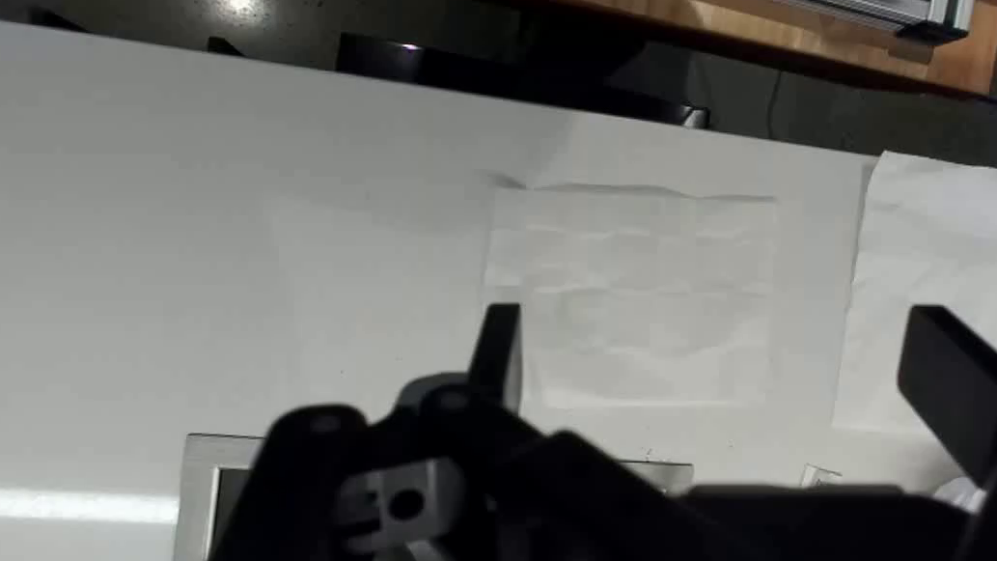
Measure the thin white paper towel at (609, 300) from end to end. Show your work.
True span ≈ 17.3 cm
Endpoints: (489, 296), (770, 307)
Span in pixels = √((770 - 489)² + (307 - 296)²) = 281 px
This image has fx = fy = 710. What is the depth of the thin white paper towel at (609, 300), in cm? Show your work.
Distance from the camera = focal length · true span / span in pixels = 710 · 17.3 / 281 = 43.7 cm
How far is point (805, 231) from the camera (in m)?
0.439
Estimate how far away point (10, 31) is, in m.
0.360
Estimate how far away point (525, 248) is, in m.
0.411
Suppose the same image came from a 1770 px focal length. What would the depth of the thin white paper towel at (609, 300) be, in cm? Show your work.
Distance from the camera = focal length · true span / span in pixels = 1770 · 17.3 / 281 = 109.0 cm
